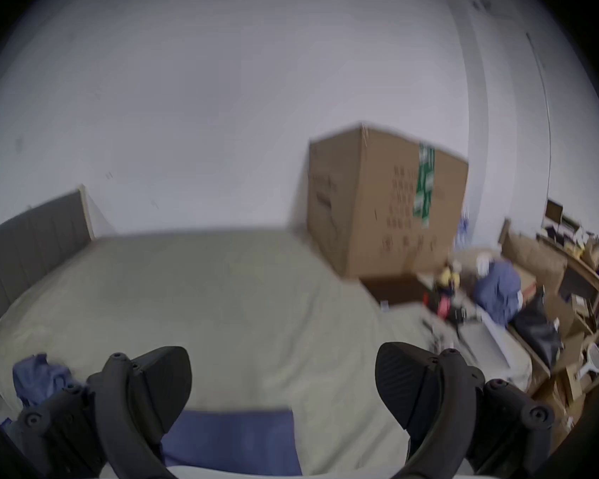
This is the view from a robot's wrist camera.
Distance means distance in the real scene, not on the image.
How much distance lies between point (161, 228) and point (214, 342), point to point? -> Just about 962 millimeters.
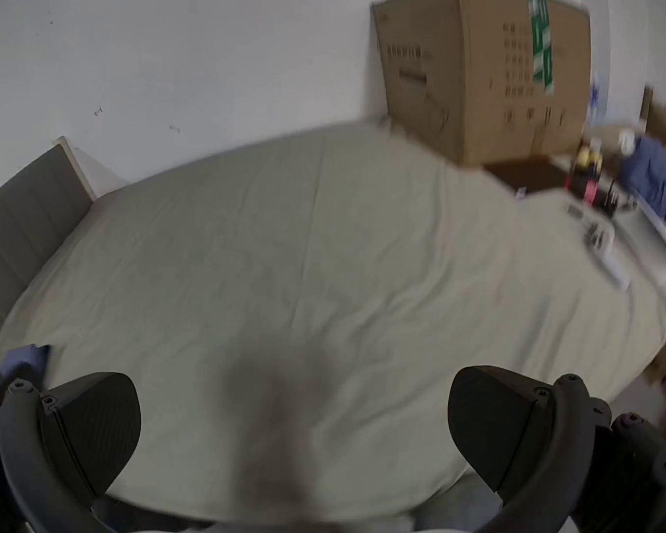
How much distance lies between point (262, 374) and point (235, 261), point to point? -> Just about 252 millimeters.
